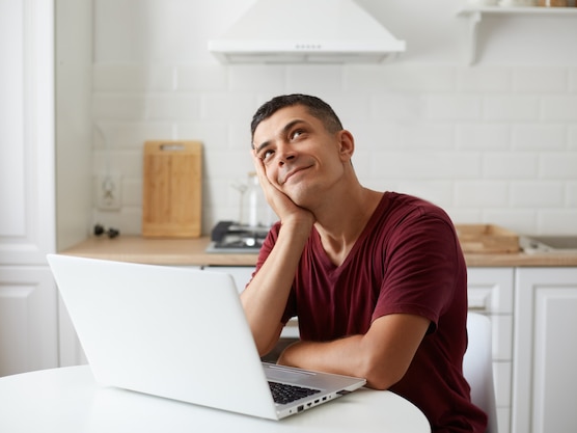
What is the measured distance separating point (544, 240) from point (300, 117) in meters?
1.95

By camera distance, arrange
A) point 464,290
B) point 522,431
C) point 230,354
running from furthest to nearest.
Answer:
point 522,431 > point 464,290 > point 230,354

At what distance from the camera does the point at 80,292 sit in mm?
1405

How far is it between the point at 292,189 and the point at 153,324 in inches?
21.5

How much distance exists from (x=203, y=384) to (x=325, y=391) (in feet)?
0.66

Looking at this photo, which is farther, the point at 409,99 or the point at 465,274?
the point at 409,99

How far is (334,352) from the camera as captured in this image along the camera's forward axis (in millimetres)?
1579

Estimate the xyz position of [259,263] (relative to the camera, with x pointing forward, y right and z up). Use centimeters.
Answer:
(200, -7, -11)

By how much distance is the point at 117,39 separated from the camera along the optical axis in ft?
11.2

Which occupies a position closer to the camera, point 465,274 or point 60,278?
point 60,278

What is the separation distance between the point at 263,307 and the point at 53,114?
1.50m

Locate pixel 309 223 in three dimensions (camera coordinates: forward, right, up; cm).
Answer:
(180, 4, -2)

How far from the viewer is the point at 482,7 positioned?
3.19 meters

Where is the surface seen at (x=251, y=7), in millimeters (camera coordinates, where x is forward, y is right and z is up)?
(3048, -131, 739)

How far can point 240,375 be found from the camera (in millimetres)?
1279

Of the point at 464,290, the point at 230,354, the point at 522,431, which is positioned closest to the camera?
the point at 230,354

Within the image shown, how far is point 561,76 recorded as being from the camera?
3.40 meters

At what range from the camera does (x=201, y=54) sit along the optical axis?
3415 mm

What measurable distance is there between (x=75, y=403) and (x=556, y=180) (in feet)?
8.21

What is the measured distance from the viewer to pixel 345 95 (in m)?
3.40

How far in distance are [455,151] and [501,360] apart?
2.98ft

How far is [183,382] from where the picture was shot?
1367 mm
